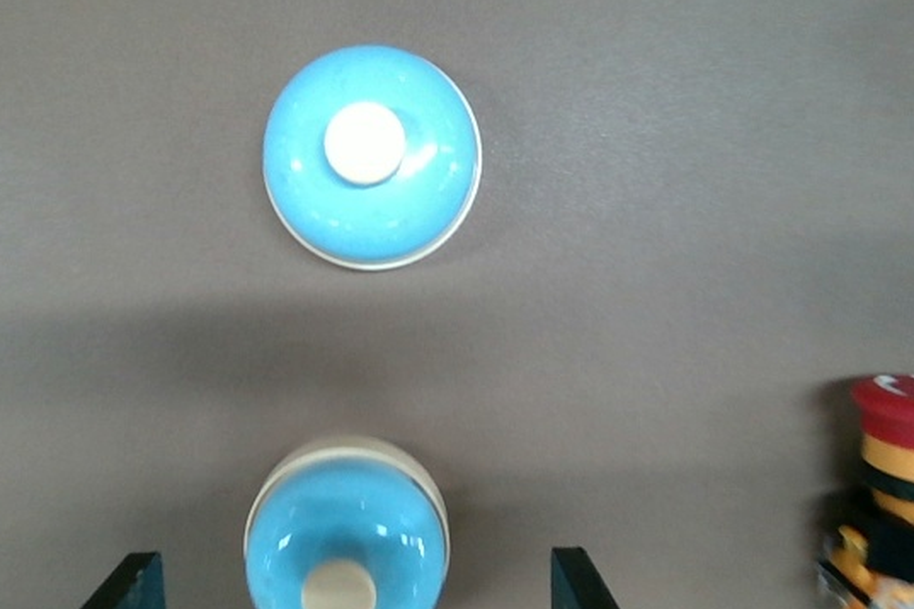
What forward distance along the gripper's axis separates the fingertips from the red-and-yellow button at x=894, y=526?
1.6 centimeters along the approach axis.
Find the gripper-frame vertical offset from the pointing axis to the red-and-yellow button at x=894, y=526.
0.1 centimeters up in the tool frame.
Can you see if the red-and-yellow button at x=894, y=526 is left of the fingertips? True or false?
false
